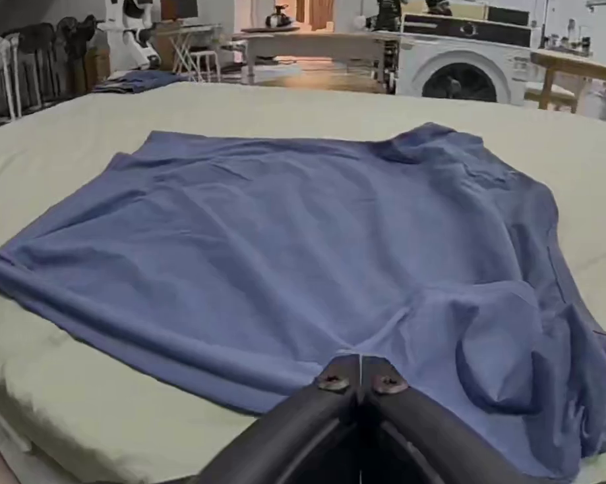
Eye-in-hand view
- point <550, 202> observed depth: 36.9 cm
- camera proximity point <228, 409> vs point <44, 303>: point <228, 409>
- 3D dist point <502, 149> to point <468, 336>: 51.9 cm
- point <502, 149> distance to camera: 61.0 cm
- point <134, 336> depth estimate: 25.2 cm
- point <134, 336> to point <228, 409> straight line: 8.7 cm
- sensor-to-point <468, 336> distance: 22.7 cm
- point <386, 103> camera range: 95.3 cm
